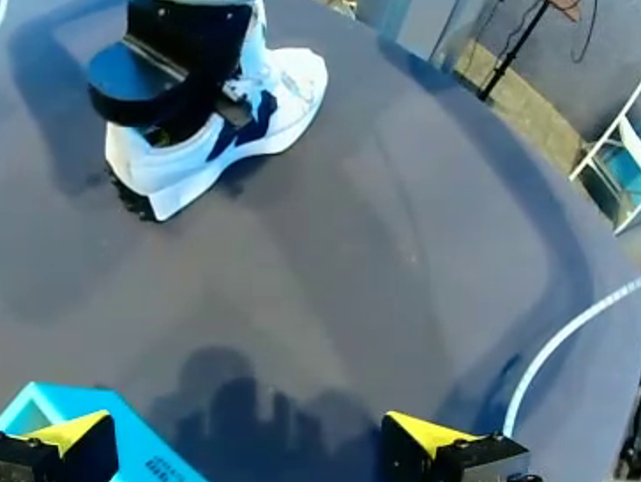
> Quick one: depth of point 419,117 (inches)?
19.6 inches
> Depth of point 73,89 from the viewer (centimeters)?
41.7 centimeters
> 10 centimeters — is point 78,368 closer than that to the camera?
nope
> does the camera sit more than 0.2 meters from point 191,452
yep
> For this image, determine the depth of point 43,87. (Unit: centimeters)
41.1 centimeters
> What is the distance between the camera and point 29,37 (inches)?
18.0 inches
